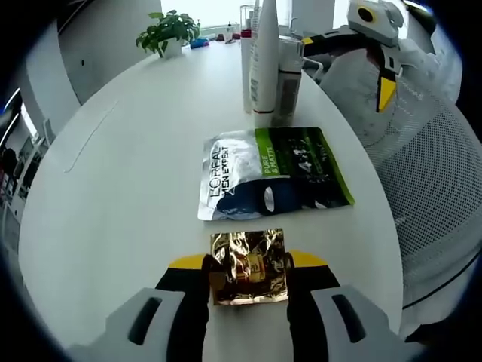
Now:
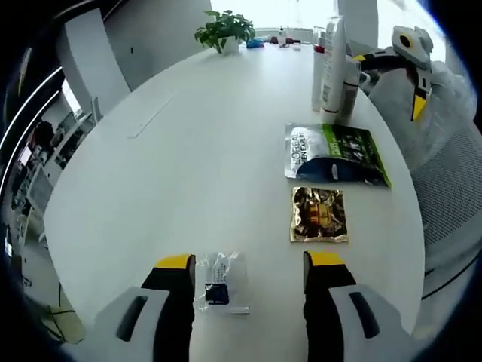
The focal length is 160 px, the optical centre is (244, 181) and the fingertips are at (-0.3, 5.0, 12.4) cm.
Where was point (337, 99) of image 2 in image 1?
[271, 95]
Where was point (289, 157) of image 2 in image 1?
[206, 186]
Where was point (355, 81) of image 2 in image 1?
[296, 67]
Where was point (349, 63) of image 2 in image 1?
[285, 46]
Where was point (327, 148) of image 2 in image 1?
[260, 164]
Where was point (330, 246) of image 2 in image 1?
[268, 306]
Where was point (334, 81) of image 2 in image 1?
[262, 71]
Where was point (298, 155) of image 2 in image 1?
[218, 182]
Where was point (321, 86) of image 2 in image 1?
[249, 80]
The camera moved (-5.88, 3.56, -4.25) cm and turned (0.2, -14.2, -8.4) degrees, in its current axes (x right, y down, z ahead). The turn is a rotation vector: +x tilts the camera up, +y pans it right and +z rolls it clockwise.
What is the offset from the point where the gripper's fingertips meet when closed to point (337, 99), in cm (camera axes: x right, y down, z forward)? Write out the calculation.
Same point in image 1: (271, 95)
Lens distortion: too large to triangulate
Estimated depth ≈ 18.8 cm
Right of the camera ≈ 14.1 cm
Down from the camera ≈ -12.3 cm
From the fingertips = (right, down, depth) − fingertips = (14.1, -12.3, 18.8) − (-0.3, 5.0, 12.4) = (14.4, -17.3, 6.4) cm
If I closed now, would that point be between the fingertips? no
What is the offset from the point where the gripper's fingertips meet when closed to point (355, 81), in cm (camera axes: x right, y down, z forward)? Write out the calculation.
Same point in image 1: (296, 67)
Lens distortion: too large to triangulate
Estimated depth ≈ 15.8 cm
Right of the camera ≈ 16.6 cm
Down from the camera ≈ -14.9 cm
From the fingertips = (right, down, depth) − fingertips = (16.6, -14.9, 15.8) − (-0.3, 5.0, 12.4) = (16.9, -19.9, 3.4) cm
If I closed now, would that point be between the fingertips? no
